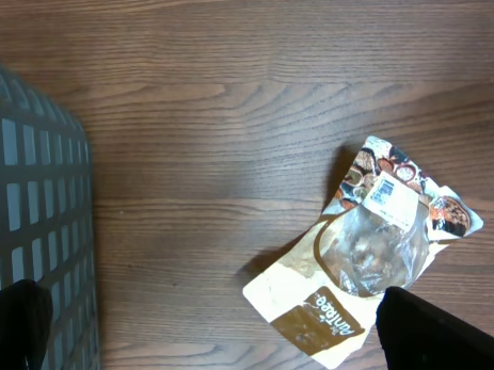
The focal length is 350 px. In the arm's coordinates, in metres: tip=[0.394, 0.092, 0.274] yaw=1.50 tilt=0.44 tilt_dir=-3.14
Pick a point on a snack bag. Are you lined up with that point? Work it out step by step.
Snack bag: at (393, 219)
Spot straight below the gripper: (217, 205)
Offset right in the image ≈ 0.165 m
Offset up in the image ≈ -0.006 m
Image right, in the arm's axes = (cos(yaw), sin(yaw)) = (cos(1.50), sin(1.50)) = (0.071, 0.997)
Image up, in the arm's axes = (-sin(yaw), cos(yaw)) = (-0.997, 0.071)
Move = offset right · image right + offset up · image up = 0.165 · (0.071, 0.997) + (-0.006) · (-0.997, 0.071) = (0.018, 0.164) m
Target = tip + move = (0.394, 0.092) + (0.018, 0.164) = (0.412, 0.256) m
Distance to move = √(0.018² + 0.164²) = 0.165 m
Lined up (within 0.02 m)? 0.165 ≥ 0.02, so no
